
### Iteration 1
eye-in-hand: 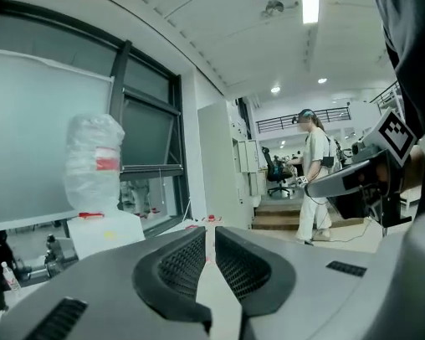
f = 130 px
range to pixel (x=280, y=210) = 7.1ft.

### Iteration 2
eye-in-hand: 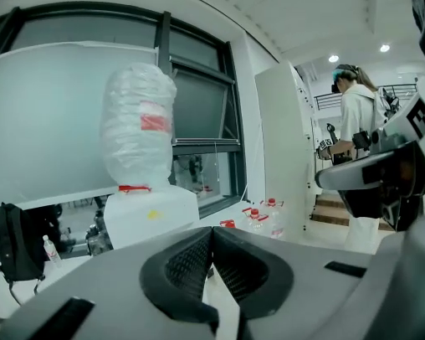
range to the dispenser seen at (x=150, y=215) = 1.2ft.
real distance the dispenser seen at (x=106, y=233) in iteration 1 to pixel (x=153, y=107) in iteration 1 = 4.9ft.
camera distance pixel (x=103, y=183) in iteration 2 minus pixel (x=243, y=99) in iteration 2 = -2.4ft.
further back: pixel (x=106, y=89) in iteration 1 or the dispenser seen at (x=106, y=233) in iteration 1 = Pixel (x=106, y=89) in iteration 1.
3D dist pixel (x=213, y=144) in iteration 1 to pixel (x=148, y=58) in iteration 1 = 5.0ft.
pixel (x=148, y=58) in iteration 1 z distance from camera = 4.2ft.
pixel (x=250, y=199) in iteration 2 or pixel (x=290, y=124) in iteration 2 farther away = Pixel (x=250, y=199) in iteration 2.
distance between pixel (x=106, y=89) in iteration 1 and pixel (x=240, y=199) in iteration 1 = 6.2ft.
